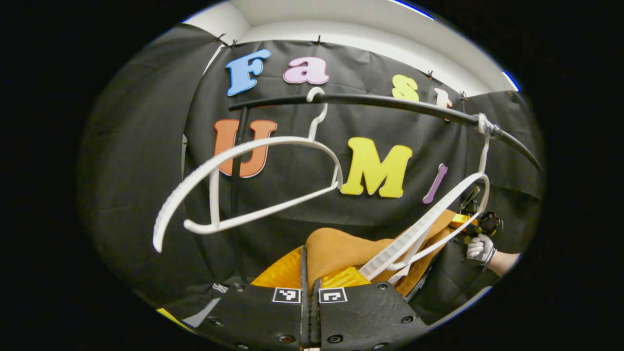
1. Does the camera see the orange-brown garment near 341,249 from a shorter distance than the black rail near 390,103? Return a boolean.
true
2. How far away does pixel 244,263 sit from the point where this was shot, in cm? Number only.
67.8
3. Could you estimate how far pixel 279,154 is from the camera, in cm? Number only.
60.2
